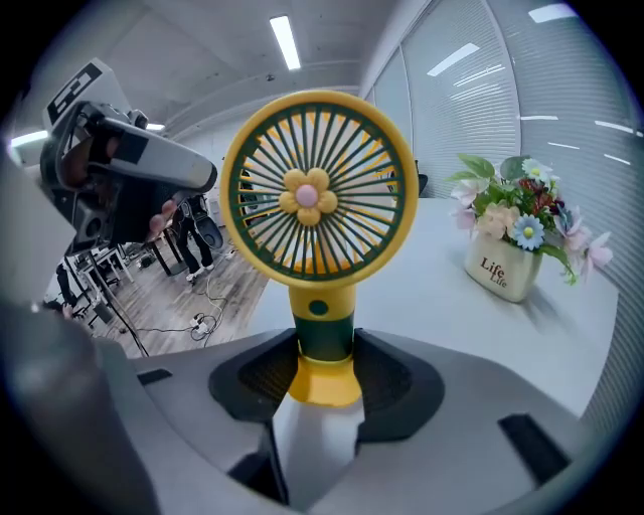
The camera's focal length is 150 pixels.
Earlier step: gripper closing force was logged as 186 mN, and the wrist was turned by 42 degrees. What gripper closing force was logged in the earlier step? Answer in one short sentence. The logged gripper closing force was 186 mN.
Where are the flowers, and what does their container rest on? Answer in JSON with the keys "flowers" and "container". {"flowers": "in the pot", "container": "on the white table"}
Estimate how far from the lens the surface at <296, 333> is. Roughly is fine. ~10 cm.
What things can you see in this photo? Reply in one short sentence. I can see a small fan, a pot of flowers, a table, gripper jaws, another handheld device, and cables on the floor.
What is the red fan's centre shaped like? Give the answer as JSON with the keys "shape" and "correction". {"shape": "flower", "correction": "The fan is yellow and green, not red."}
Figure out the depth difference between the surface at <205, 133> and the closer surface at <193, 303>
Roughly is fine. ~151 cm.
